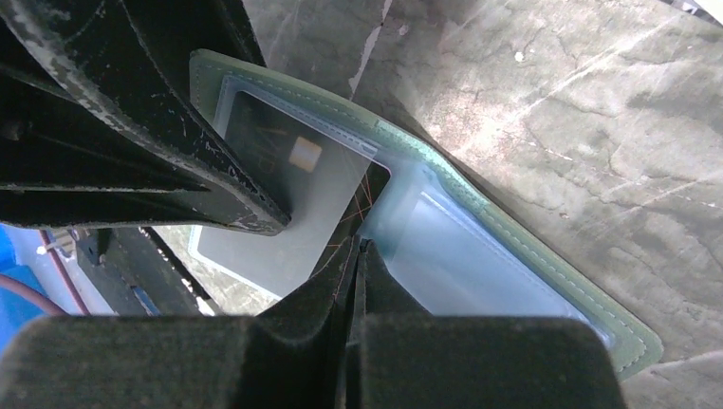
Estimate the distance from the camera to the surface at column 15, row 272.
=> 50.3 cm
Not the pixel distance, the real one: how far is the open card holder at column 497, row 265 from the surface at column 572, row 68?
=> 5.9 cm
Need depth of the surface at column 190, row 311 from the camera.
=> 27.7 cm
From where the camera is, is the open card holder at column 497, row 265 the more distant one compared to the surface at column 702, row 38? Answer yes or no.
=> yes
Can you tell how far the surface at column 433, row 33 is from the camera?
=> 11.7 cm
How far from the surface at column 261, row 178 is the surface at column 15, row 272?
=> 52.7 cm
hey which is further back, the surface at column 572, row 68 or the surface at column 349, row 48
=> the surface at column 349, row 48
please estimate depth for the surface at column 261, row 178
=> 14.7 cm
